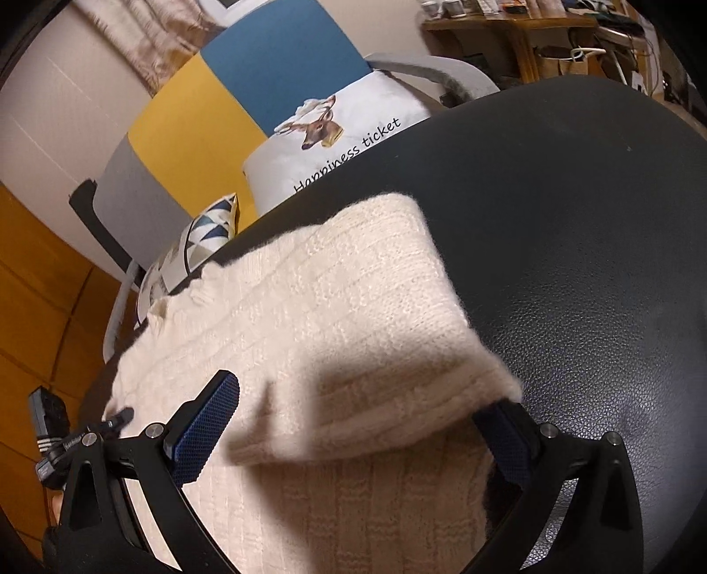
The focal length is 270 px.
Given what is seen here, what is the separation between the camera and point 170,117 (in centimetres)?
57.5

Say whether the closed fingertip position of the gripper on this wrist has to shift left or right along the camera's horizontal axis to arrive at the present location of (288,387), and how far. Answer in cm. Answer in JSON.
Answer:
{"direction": "left", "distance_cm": 3.6}

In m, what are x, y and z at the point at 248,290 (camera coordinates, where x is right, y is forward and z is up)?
(-0.083, 0.214, 0.003)

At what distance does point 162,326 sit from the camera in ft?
0.887

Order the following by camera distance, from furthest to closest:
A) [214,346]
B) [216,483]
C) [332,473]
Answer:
[214,346] → [216,483] → [332,473]

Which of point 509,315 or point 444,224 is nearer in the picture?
point 509,315

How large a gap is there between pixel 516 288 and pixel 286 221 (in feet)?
0.711

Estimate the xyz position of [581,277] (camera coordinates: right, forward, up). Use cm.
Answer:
(11.5, 9.7, 0.8)

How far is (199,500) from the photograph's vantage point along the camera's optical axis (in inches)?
5.30

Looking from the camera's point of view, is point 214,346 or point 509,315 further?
point 214,346

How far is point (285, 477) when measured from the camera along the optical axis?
0.389 ft

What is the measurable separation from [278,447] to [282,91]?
0.828 m

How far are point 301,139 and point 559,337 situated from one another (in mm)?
628

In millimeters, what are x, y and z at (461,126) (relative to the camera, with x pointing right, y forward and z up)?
(106, 204, 158)

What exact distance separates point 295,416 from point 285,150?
1.999ft

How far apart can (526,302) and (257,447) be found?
167mm

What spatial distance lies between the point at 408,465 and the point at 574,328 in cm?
9.6

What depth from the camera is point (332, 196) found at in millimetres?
239

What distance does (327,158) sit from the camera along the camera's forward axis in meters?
0.533

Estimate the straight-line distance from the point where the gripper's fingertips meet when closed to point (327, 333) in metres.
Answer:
0.028

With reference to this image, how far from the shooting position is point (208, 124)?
61.8cm

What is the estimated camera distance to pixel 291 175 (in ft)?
1.835

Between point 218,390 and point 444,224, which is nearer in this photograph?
point 218,390

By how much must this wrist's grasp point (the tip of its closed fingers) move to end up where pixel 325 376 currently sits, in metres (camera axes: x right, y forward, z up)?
(-0.013, 0.008, -0.007)

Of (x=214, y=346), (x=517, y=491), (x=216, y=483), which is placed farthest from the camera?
(x=214, y=346)

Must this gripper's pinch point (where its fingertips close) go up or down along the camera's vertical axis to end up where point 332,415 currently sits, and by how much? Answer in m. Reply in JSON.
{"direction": "down", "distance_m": 0.023}

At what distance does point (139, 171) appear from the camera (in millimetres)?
655
